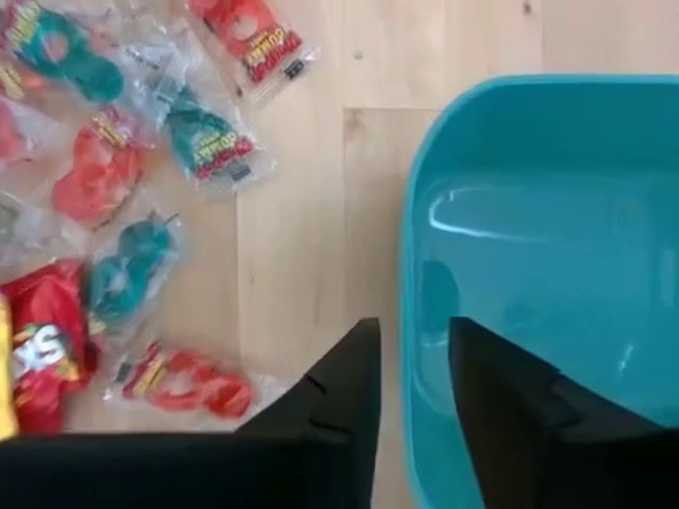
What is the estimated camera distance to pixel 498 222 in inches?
8.32

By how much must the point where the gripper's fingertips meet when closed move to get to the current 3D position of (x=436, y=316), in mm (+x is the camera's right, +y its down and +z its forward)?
(27, 9, 100)

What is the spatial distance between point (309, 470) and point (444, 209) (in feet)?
0.591

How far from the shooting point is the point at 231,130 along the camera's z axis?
0.665 feet

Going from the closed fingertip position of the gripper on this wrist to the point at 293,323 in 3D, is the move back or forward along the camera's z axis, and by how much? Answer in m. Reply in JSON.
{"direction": "forward", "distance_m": 0.099}

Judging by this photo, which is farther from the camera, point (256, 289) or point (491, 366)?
point (256, 289)

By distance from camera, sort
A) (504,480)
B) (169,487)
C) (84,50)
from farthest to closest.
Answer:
(84,50) > (504,480) > (169,487)

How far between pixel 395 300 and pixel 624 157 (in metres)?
0.122

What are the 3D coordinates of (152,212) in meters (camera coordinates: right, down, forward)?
(-0.080, -0.018, 0.202)

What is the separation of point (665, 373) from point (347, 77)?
0.686ft

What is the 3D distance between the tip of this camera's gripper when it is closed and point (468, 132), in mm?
90

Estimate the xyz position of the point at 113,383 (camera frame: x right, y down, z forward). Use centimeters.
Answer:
(-9.6, 5.5, 20.1)

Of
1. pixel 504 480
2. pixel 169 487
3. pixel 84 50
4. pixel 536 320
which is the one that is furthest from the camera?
pixel 536 320

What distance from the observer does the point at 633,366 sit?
21.2 centimetres

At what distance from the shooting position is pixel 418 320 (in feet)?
0.676

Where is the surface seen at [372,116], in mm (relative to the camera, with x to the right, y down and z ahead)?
(16, -63, 209)

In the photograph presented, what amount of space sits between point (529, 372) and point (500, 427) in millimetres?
10

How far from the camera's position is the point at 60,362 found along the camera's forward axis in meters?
0.186

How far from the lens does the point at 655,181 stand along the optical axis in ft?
0.702

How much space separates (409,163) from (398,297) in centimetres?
6.2

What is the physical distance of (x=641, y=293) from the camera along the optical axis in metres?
0.213

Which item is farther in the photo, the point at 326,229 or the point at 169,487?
the point at 326,229

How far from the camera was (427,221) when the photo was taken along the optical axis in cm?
21.0

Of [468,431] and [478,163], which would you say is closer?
[468,431]

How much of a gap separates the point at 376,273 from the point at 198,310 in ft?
0.265

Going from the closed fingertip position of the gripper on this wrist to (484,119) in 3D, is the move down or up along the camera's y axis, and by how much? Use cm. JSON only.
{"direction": "up", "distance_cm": 6.6}

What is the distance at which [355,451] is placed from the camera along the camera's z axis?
0.070 m
